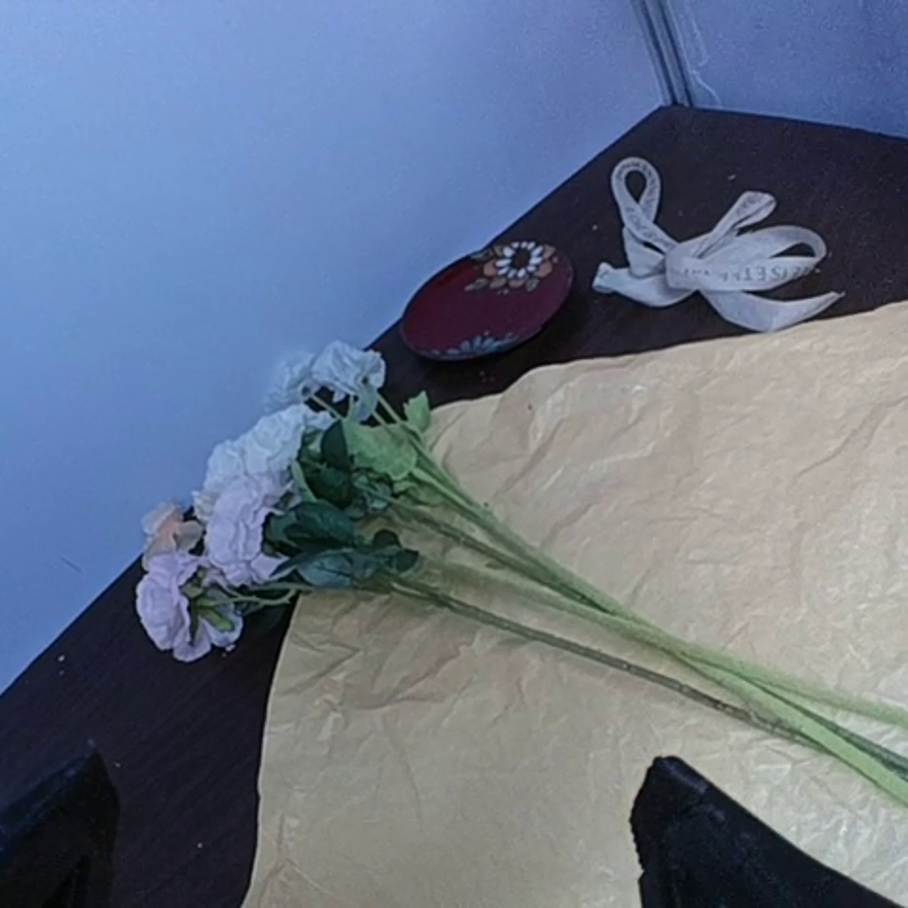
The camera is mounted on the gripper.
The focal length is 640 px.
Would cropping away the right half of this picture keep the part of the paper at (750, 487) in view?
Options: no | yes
no
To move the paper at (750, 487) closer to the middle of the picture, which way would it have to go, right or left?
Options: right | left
left
